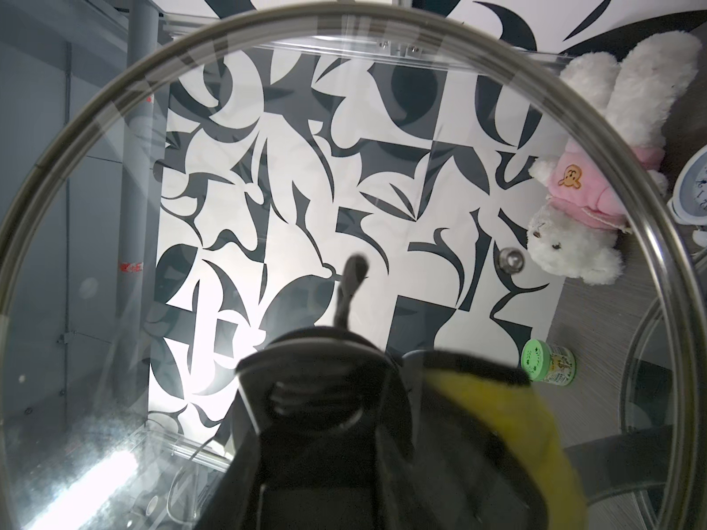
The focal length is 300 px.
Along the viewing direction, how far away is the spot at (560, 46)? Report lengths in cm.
Close to 55.1 cm.
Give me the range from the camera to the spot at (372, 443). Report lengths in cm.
The depth is 8.2 cm.
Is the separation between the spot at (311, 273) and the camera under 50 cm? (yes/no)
no
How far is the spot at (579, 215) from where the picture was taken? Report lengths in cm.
48.7 cm.
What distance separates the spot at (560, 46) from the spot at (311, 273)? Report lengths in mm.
Straight line: 615 mm.
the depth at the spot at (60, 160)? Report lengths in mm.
Depth: 111 mm.
